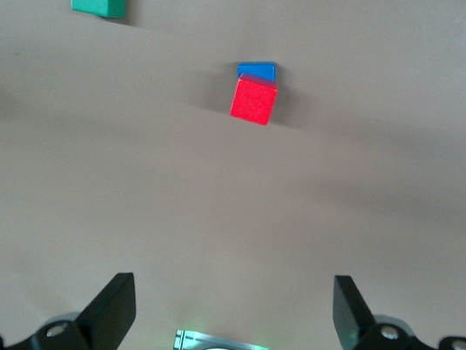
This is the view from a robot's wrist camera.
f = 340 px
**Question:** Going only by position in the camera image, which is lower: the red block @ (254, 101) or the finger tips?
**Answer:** In the camera image, the finger tips appear lower than the red block @ (254, 101).

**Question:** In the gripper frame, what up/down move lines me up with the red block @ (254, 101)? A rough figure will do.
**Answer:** It's 10 cm up in the gripper's frame.

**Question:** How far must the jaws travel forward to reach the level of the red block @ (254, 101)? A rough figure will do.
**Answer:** About 27 cm along the axis.

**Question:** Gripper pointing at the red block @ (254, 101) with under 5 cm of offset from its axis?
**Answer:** no

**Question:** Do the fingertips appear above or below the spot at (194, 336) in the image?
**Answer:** The fingertips appear above the spot at (194, 336) in the image.

